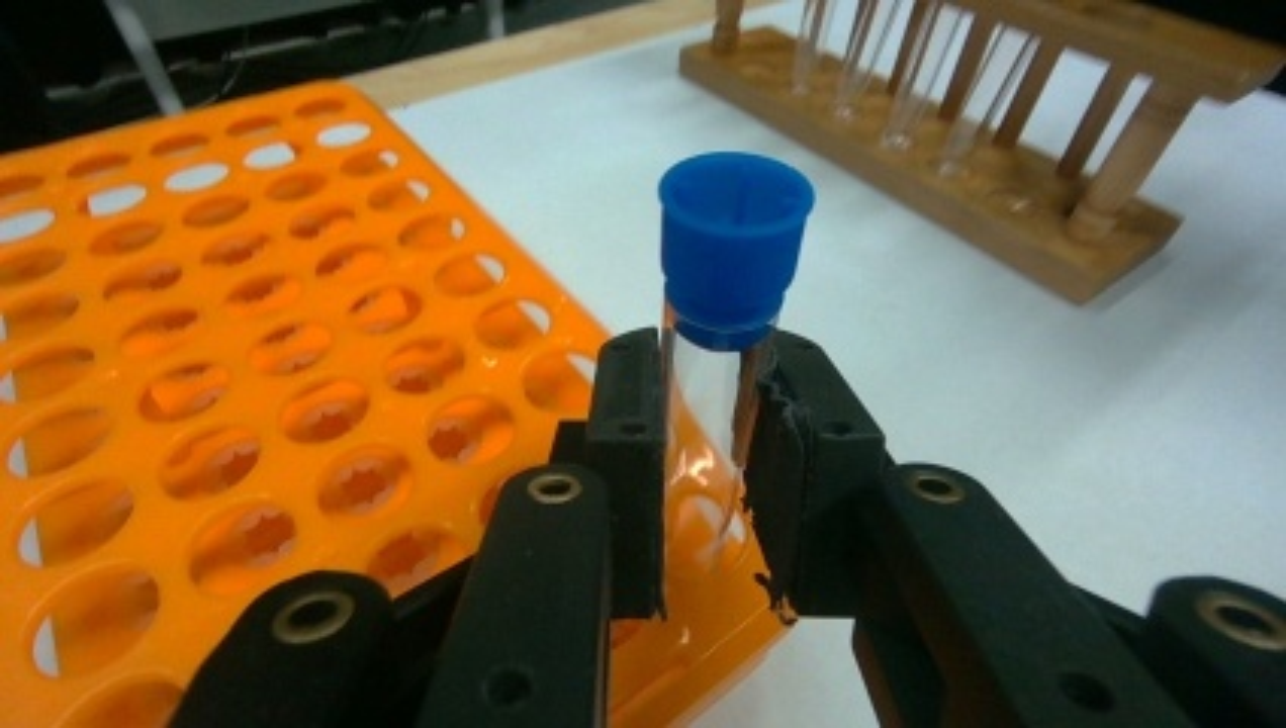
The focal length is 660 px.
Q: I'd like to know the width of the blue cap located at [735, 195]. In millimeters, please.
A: Roughly 14 millimeters.
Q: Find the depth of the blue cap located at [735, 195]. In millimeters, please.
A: Roughly 72 millimeters.
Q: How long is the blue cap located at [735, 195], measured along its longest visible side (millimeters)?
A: Roughly 22 millimeters.
